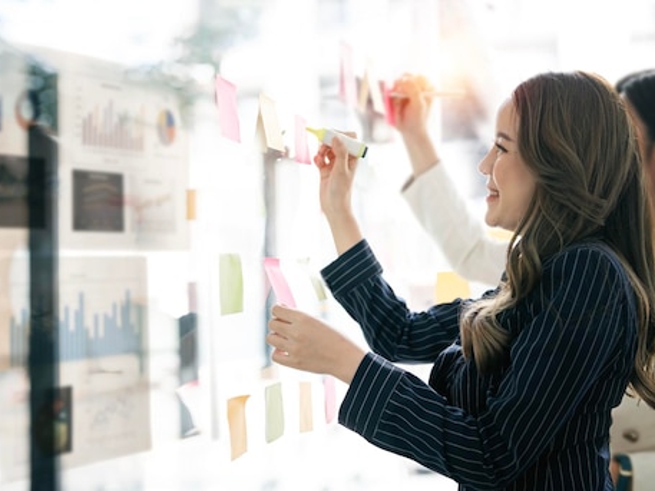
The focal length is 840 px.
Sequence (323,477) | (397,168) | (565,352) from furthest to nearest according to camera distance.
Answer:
(397,168) > (323,477) > (565,352)

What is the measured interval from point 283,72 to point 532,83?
34 centimetres

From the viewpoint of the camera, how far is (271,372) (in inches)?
42.0

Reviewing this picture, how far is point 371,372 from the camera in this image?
86cm

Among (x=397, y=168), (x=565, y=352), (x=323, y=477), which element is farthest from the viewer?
(x=397, y=168)

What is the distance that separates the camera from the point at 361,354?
2.88 ft

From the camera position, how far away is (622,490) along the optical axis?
1.24m

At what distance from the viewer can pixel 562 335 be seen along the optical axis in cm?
81

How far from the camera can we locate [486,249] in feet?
4.75

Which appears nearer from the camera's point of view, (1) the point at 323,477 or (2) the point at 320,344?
(2) the point at 320,344

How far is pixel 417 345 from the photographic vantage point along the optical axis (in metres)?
1.10

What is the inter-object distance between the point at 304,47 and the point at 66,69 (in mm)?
477

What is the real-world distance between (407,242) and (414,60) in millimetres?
347

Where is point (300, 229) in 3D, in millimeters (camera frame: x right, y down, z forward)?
(-36, -21, 1129)

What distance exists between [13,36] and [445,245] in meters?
0.89

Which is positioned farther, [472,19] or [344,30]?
[472,19]

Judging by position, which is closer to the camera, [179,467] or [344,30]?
[179,467]

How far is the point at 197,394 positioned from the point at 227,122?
1.00 feet

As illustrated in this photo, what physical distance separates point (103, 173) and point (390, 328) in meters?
0.45

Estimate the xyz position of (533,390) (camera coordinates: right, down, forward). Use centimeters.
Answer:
(20, 14, 80)

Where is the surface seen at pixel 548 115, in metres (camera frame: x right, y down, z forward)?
(0.24, -0.14, 0.91)

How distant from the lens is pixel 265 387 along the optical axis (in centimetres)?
104

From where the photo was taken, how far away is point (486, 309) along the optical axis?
2.99 feet
